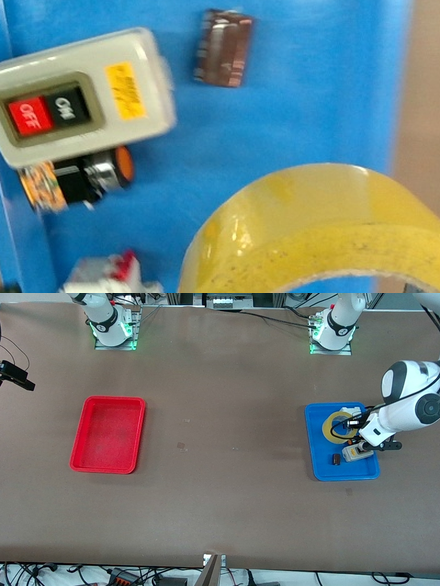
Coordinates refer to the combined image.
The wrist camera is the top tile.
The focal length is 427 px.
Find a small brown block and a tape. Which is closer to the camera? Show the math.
Small brown block: pixel (221, 47), depth ≈ 24.6 cm
Tape: pixel (340, 238), depth ≈ 10.7 cm
Compare the depths: 10.7 < 24.6
Closer: tape
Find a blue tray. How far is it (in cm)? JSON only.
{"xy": [307, 73], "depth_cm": 27.6}
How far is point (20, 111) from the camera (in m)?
0.229
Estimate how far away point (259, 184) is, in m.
0.148
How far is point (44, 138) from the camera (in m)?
0.235
